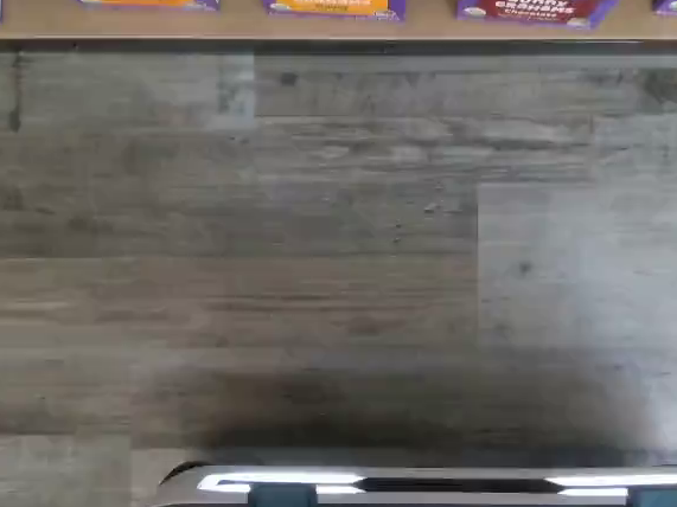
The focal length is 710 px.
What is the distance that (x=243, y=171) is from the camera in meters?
0.802

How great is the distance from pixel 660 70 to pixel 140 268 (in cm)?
61.3

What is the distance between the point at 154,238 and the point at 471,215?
35.4 cm

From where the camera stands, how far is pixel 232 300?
0.801 m

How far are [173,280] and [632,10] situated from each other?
0.556 metres

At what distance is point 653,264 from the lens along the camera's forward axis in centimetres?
77.8

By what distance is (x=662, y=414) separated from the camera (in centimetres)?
77.7

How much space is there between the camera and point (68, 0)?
2.410ft

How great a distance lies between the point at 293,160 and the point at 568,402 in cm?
40.5

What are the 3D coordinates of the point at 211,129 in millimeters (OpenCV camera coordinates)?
(-141, -138, 805)

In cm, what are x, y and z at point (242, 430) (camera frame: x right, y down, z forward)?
(-10.7, 19.8, 79.8)

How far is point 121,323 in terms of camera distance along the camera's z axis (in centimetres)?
80.7

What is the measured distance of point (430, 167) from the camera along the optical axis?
31.17 inches

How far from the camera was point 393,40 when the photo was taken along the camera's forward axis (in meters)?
0.735

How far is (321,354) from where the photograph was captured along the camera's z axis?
79.5 cm

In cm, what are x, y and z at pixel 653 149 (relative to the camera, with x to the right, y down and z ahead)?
(34.5, -11.3, 78.0)

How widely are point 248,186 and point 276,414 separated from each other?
0.839ft

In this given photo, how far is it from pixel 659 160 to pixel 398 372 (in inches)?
14.50
